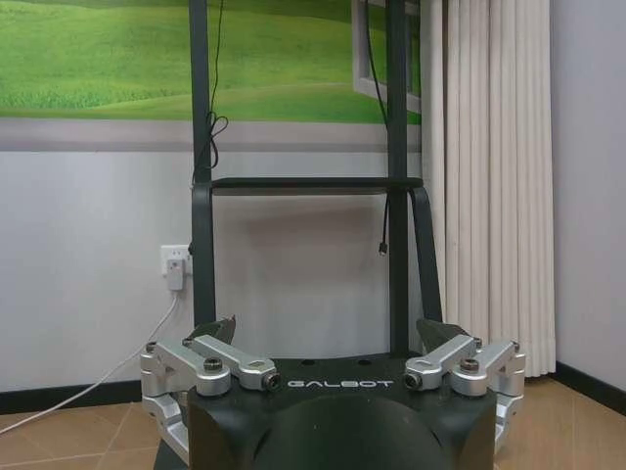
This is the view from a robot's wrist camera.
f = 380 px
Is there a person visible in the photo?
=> No, there is no person visible in the photo.
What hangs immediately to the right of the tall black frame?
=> A pale, pleated curtain hangs immediately to the right of the tall black frame.
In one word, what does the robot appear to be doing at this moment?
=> Idling
How far does the camera sit from the spot at <200, 186>? I need it in cm.
=> Around 84.8 cm.
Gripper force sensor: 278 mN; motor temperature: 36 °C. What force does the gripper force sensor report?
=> The gripper force sensor reports a force of 278 mN.
